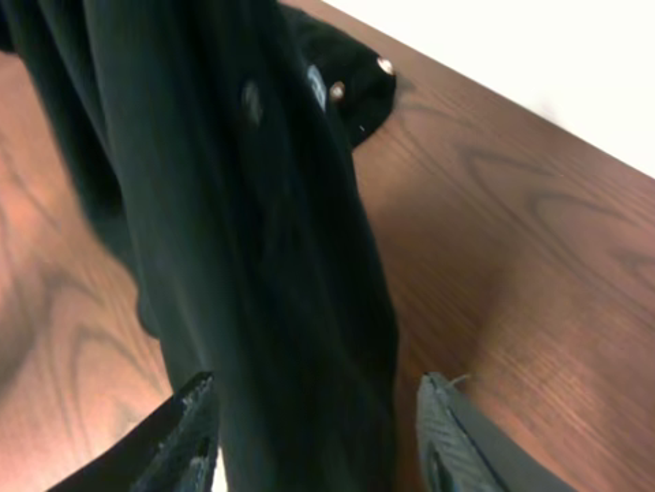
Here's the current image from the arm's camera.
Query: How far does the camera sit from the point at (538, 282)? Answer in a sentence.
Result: From the lens, the point at (538, 282) is about 17.2 in away.
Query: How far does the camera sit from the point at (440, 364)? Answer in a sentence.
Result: From the lens, the point at (440, 364) is about 16.1 in away.
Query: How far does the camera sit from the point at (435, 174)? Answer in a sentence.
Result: From the lens, the point at (435, 174) is about 20.5 in away.
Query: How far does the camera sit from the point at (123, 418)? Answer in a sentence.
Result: From the lens, the point at (123, 418) is about 16.6 in away.
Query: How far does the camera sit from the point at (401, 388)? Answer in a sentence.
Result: From the lens, the point at (401, 388) is about 15.8 in away.
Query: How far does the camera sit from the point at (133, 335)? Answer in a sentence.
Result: From the lens, the point at (133, 335) is about 18.3 in away.
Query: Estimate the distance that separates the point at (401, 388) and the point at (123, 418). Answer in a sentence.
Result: Measured in 3D, the distance from the point at (401, 388) to the point at (123, 418) is 10.5 in.
